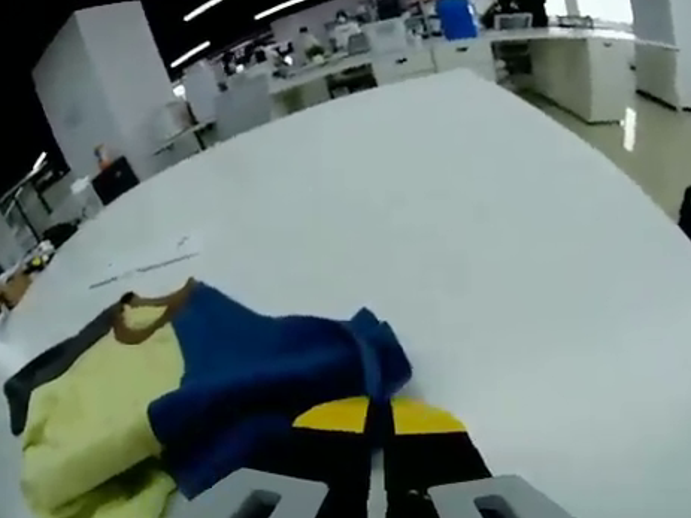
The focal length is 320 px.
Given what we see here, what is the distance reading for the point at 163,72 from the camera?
2.512 metres

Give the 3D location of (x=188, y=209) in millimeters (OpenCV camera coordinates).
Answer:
(-262, -80, 478)

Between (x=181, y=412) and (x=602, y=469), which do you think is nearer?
(x=602, y=469)

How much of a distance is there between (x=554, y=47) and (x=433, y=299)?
2.963 m

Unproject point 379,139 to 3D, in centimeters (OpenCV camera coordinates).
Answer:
(4.6, -16.7, 41.9)

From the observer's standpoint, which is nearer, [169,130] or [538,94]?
[169,130]

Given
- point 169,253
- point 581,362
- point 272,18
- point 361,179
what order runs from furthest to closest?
point 272,18
point 169,253
point 361,179
point 581,362

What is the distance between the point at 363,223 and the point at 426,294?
103 mm

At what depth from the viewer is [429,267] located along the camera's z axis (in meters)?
0.202

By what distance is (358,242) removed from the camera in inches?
9.74

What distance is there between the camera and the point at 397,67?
5.675ft

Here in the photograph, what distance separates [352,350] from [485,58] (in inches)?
85.02

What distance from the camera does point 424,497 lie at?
0.053 m

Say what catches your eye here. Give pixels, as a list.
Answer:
- shirt (269, 367)

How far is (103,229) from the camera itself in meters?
0.720

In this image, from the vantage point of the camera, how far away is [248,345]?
18.4 centimetres

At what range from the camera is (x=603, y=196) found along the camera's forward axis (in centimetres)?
18.7

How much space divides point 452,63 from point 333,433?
2142 mm
